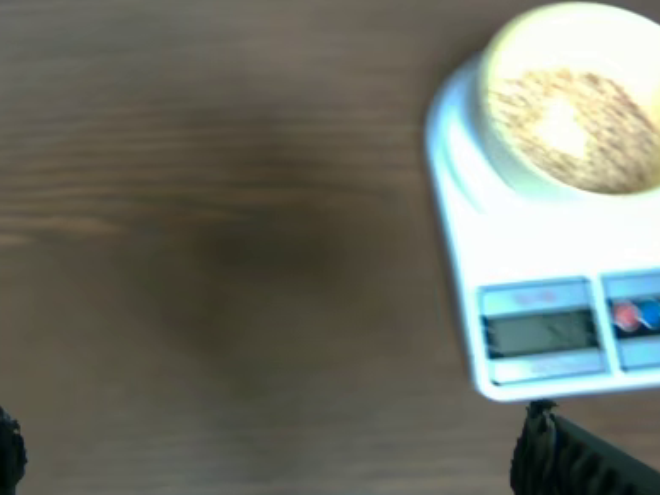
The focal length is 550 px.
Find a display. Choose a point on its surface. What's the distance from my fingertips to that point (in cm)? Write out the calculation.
Where the fingertips would meet: pixel (269, 445), depth ~ 9.5 cm
Display: pixel (551, 332), depth ~ 30.5 cm
Ahead = object depth - fingertip depth = 30.5 - 9.5 = 21.0 cm
Right of the fingertips ~ 15.4 cm
Down from the fingertips ~ 1.2 cm
Straight-line distance = sqrt(ahead**2 + right**2 + down**2) = sqrt(21.0**2 + 15.4**2 + 1.2**2) = 26.1 cm
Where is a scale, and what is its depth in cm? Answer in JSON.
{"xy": [594, 291], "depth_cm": 31.0}
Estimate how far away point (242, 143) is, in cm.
37.2
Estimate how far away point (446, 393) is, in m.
0.313
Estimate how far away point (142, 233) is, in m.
0.350
